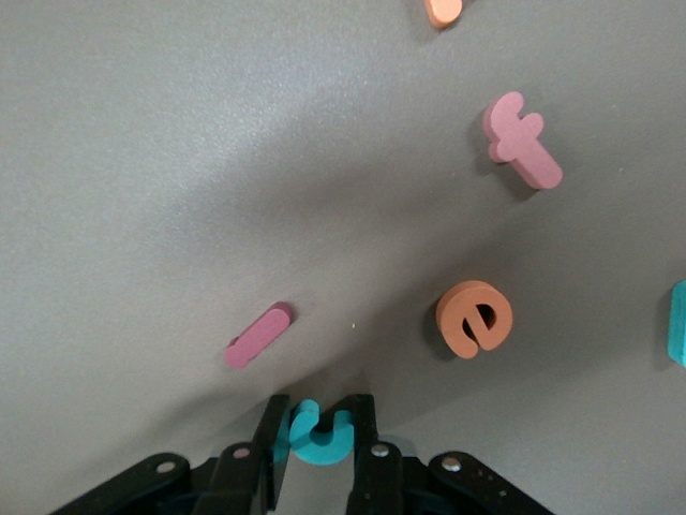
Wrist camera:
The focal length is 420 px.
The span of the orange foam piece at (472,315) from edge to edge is 25mm.
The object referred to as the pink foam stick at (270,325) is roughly 30mm long.
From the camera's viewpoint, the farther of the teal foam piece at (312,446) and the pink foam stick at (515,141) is the teal foam piece.
